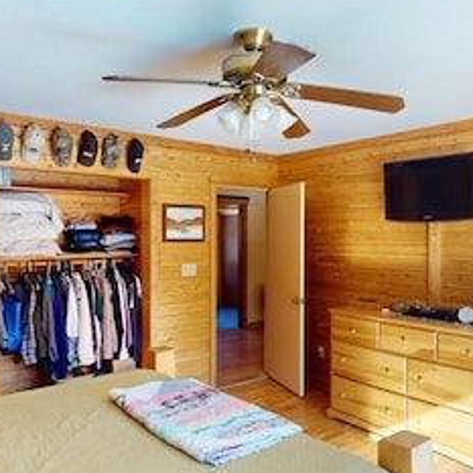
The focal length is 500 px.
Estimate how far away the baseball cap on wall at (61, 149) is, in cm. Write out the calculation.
Edge pixels: (61, 126), (61, 166)
Actual size ~ 28.3 cm
Size in the image = 166 - 126 = 40 px
Distance = focal length * actual size / size in the image = 500 * 28.3 / 40 = 353.8 cm
